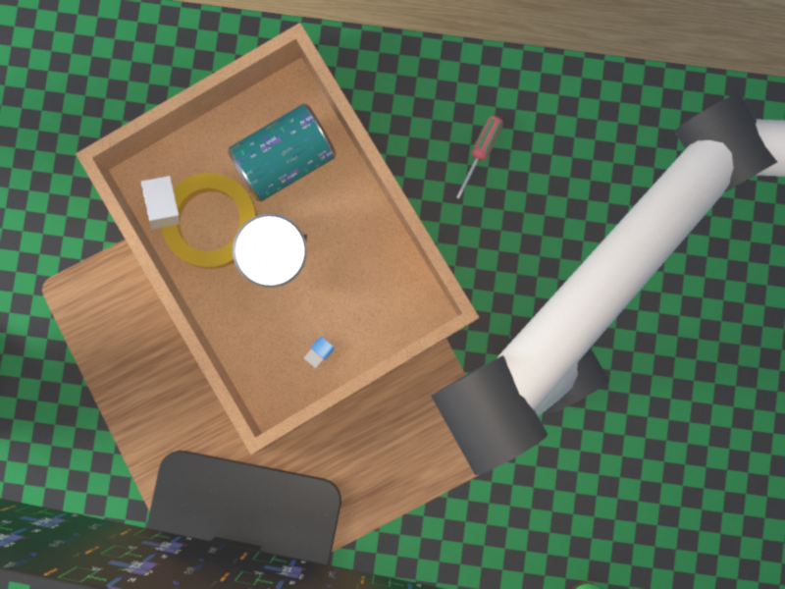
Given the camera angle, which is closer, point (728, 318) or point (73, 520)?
point (73, 520)

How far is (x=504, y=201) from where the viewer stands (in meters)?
1.320

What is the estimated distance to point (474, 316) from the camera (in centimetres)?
123.3

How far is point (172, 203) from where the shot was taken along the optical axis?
4.096ft

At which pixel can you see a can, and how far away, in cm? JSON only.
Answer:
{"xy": [282, 152], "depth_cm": 124.9}

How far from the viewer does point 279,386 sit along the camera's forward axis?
1.300 metres

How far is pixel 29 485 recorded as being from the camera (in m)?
1.294

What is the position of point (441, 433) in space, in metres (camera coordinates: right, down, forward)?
(0.058, 0.166, 1.297)

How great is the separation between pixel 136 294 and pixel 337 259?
0.245 metres

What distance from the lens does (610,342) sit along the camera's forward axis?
1.305 meters

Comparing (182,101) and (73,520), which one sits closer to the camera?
(73,520)

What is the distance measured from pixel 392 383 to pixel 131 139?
41.9 cm

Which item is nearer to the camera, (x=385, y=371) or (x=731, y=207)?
(x=385, y=371)

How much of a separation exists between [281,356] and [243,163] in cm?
23.5

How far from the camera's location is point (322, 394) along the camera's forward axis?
1.298m

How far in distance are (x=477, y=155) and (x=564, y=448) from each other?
0.365 meters

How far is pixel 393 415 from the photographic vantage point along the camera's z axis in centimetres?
129.9

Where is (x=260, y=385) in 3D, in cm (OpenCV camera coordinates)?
(-15.8, 10.8, 130.0)
